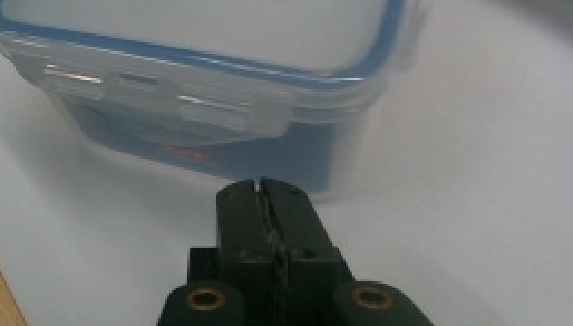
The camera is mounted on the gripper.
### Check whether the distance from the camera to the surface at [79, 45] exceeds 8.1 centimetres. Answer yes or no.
Yes

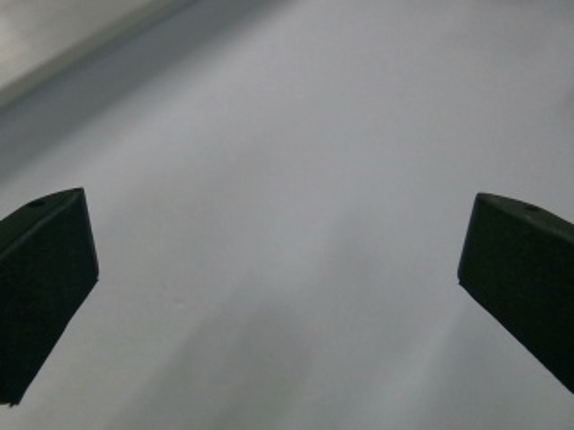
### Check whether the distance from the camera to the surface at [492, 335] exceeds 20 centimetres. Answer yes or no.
No

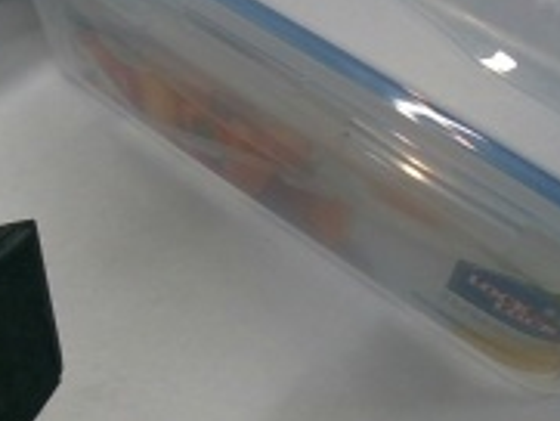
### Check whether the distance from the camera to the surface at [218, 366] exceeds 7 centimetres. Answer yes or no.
Yes

